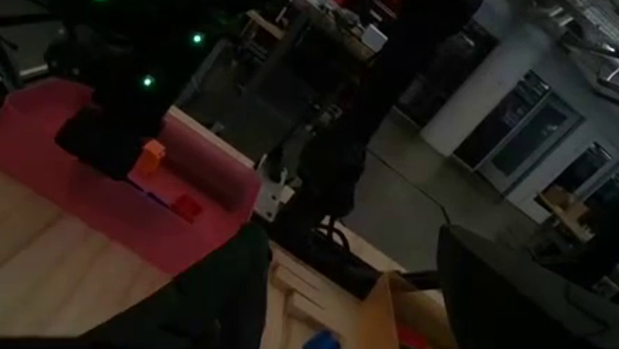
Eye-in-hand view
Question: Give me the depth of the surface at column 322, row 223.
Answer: Its depth is about 66.0 centimetres.

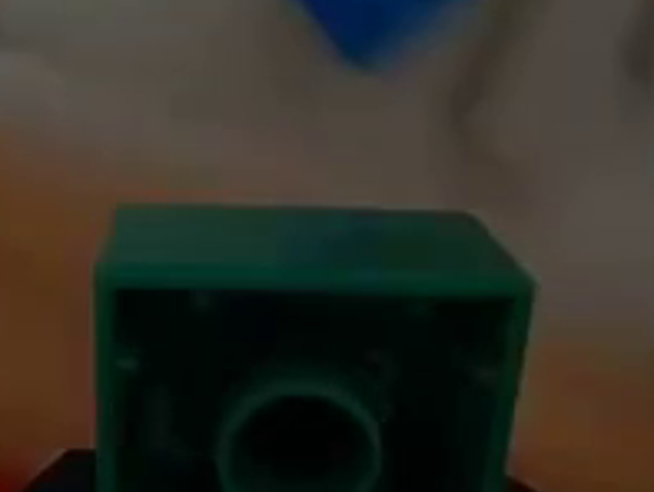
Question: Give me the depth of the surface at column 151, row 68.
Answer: Its depth is about 24.9 centimetres.

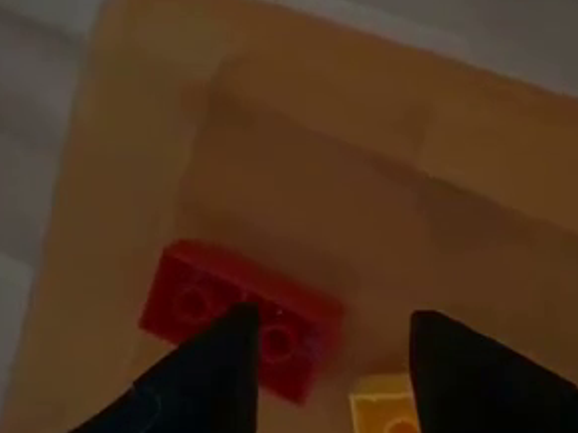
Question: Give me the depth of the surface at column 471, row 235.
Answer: Its depth is about 21.9 centimetres.

